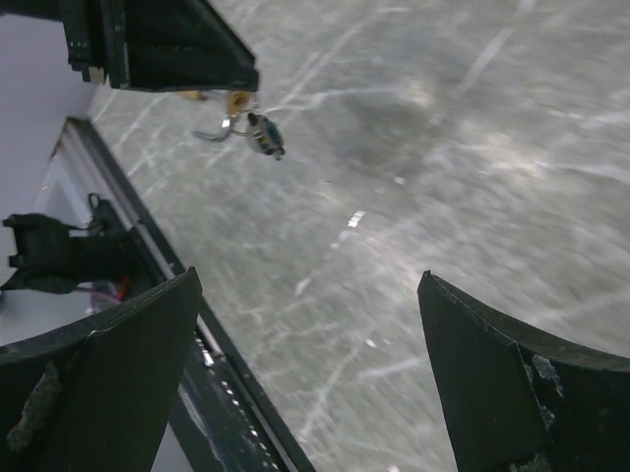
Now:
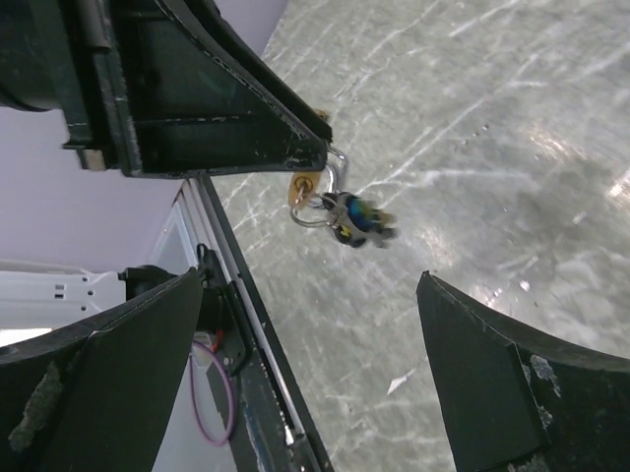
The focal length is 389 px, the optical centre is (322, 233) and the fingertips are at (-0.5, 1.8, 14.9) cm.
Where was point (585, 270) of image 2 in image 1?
[442, 161]
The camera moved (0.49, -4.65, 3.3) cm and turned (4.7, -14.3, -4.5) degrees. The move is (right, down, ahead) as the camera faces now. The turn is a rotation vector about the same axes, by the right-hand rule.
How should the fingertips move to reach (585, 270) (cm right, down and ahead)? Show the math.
Same point in image 1: (442, 161)
Lens distortion: small
With the camera's turn undone = (442, 161) rotated by (-4.7, 14.3, 4.5) degrees = (562, 202)
Parallax in y = 202 - 270 = -68 px
Pixels from centre = 202 - 233 = -31 px
Depth = (focal length · move down - pixels from centre · move ahead) / parallax = (389 · (-4.65) - (-31) · 3.3) / (-68) = (-1808.85 - (-102.3)) / (-68) = -1706.55 / (-68) = 25.1 cm
Right of the camera ≈ 17.2 cm
Down from the camera ≈ 2.4 cm
From the fingertips = (right, down, depth) - fingertips = (17.2, 2.4, 25.1) - (-0.5, 1.8, 14.9) = (17.7, 0.6, 10.2) cm
Between the fingers? no
